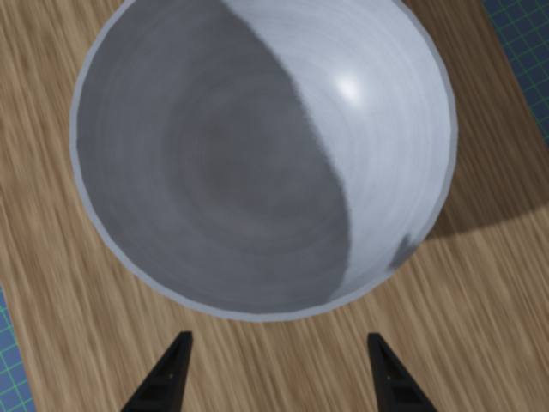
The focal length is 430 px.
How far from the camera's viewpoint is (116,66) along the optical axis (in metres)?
0.199

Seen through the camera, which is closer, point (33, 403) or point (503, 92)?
point (33, 403)

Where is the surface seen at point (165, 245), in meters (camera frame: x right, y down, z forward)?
(-0.051, 0.019, 0.203)

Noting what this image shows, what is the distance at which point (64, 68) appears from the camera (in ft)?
0.809

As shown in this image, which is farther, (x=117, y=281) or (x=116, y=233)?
(x=117, y=281)

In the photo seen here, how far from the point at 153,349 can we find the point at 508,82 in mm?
245

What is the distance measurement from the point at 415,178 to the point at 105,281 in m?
0.167

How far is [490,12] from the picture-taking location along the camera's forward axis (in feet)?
0.832

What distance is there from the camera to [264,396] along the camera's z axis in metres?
0.225

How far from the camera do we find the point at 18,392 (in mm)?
225

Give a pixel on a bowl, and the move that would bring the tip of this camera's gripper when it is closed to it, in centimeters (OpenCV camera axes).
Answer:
(262,148), offset (-0.8, -7.2, 10.1)

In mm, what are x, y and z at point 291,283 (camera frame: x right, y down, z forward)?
(8, 36, 201)

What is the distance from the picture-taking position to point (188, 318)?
0.753 feet

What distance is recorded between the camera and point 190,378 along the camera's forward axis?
0.226 m

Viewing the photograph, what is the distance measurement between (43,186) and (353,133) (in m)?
0.171

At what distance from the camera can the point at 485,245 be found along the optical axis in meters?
0.236

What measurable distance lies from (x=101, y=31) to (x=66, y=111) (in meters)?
0.075

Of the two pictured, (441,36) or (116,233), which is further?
(441,36)
